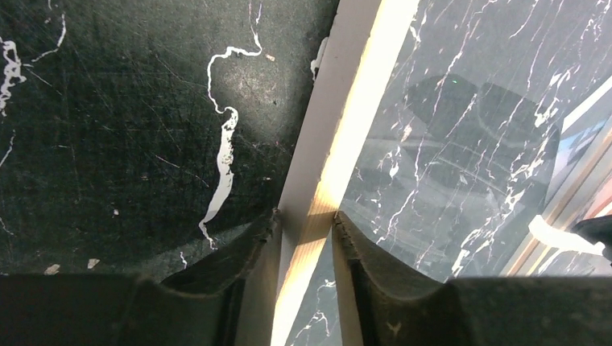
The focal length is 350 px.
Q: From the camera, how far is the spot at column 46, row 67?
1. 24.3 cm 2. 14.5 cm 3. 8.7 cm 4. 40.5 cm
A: 3
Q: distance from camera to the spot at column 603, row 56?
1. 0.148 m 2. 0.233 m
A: 2
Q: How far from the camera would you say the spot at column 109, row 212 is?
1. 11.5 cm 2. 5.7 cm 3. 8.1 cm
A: 1
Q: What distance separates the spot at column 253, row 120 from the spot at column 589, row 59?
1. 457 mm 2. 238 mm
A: 2
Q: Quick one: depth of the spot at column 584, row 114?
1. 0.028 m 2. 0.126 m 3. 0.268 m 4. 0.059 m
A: 3
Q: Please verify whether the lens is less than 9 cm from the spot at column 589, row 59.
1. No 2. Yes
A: 1
